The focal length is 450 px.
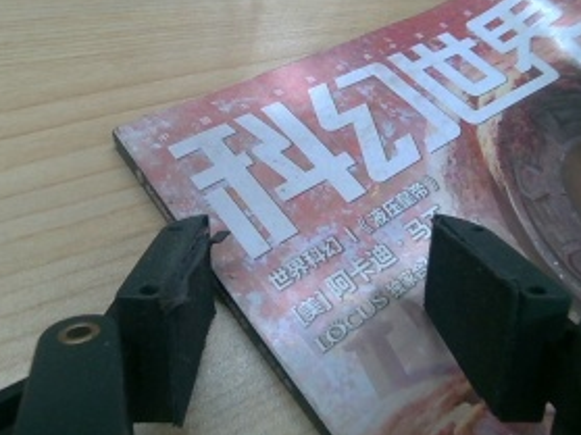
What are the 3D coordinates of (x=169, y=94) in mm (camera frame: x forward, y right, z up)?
(144, -39, 39)

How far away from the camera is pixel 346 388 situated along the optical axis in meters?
0.098

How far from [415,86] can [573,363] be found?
115 millimetres

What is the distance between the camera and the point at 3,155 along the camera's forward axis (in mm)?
120

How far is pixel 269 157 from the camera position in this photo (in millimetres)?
128

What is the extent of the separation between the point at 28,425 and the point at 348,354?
0.069 meters

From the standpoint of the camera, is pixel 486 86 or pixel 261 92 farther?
pixel 486 86

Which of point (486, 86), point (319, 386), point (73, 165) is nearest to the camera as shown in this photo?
point (319, 386)

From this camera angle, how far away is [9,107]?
12.9 cm

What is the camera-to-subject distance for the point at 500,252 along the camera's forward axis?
0.077m

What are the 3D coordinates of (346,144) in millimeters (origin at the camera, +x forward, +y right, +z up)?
(136, 17, 22)

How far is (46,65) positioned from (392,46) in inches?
4.66

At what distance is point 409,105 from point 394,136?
0.016 m

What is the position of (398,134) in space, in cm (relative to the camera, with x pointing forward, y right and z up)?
(14.3, 3.4, 2.6)

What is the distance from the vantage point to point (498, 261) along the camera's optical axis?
0.243 feet

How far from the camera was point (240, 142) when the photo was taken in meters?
0.130

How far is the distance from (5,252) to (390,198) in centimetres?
10.0

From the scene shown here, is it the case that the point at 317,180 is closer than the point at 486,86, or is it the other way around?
the point at 317,180

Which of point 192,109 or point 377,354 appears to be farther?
point 192,109

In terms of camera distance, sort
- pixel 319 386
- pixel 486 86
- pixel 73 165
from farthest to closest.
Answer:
pixel 486 86
pixel 73 165
pixel 319 386

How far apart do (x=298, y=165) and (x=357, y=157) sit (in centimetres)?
1.8

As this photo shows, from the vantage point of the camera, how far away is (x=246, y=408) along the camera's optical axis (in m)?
0.099

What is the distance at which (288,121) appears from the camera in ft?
0.450
